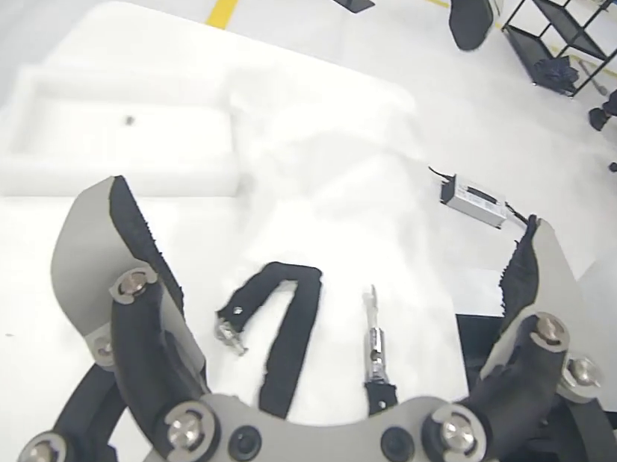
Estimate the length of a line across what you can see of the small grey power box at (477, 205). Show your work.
Physical span: about 29.2 cm
Edge pixels: (442, 185), (504, 220)
Span in the image = sqrt((504 - 442)^2 + (220 - 185)^2) = 71 px
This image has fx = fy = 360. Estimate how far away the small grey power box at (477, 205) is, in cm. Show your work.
Depth = focal length * physical span / span in the image = 360 * 29.2 / 71 = 148.1 cm
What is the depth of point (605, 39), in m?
3.722
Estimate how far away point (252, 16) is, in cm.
192.2
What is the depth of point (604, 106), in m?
2.404
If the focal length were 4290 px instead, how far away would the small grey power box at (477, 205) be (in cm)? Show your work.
Depth = focal length * physical span / span in the image = 4290 * 29.2 / 71 = 1764.3 cm
